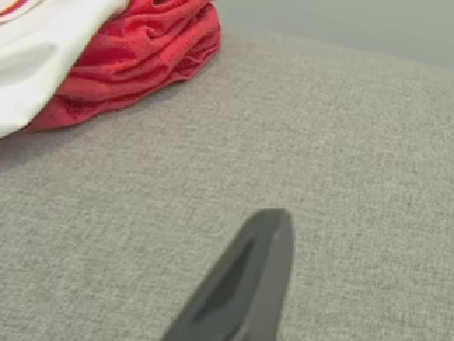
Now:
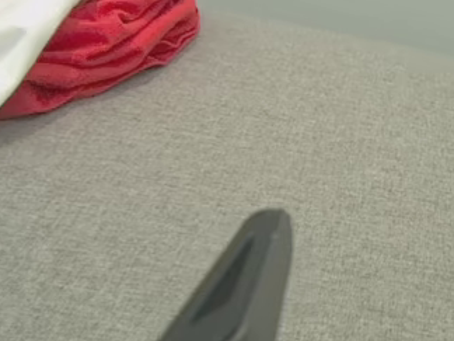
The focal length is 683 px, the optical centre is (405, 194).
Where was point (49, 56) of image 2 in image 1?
[79, 71]
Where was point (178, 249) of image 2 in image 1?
[204, 259]
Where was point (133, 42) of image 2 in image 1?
[159, 58]
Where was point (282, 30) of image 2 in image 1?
[300, 45]
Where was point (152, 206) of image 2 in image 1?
[178, 218]
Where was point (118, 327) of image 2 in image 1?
[147, 335]
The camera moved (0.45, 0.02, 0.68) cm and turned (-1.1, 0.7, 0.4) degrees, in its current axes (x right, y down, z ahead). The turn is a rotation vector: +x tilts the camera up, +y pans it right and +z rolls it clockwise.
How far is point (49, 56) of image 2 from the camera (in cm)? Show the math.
Match in image 1: (79, 71)
Lens distortion: small
Corrected for the turn = (79, 71) rotated by (1.1, -0.7, -0.4) degrees = (67, 59)
Parallax in x = 67 - 49 = 18 px
Pixels from centre = 67 - 405 = -338 px
Depth = (focal length * move right - pixels from centre * move ahead) / parallax = (683 * 0.45 - (-338) * 0.68) / 18 = (307.35 - (-229.84)) / 18 = 537.19 / 18 = 29.8 cm
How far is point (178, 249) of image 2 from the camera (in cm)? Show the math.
Match in image 1: (204, 259)
Lens distortion: small
Corrected for the turn = (204, 259) rotated by (1.1, -0.7, -0.4) degrees = (196, 247)
Parallax in x = 196 - 178 = 18 px
Pixels from centre = 196 - 405 = -209 px
Depth = (focal length * move right - pixels from centre * move ahead) / parallax = (683 * 0.45 - (-209) * 0.68) / 18 = (307.35 - (-142.12)) / 18 = 449.47 / 18 = 25.0 cm
